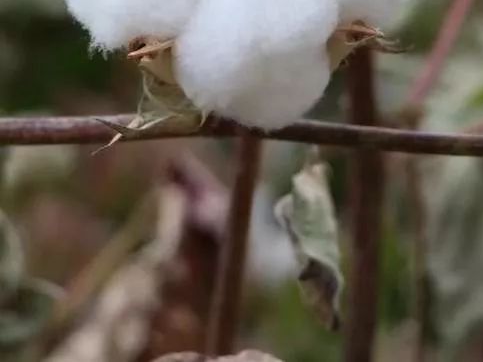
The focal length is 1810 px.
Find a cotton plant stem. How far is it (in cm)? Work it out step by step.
Position in the image: (234, 250)
Edges: (218, 354), (250, 134)
Size in the image = sqrt((250 - 218)^2 + (354 - 134)^2) = 222 px
Actual size ≈ 4.7 cm
Depth = focal length * actual size / size in the image = 1810 * 4.7 / 222 = 38.3 cm
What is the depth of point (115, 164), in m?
0.66
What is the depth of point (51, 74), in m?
0.69
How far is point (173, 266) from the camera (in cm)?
47.0
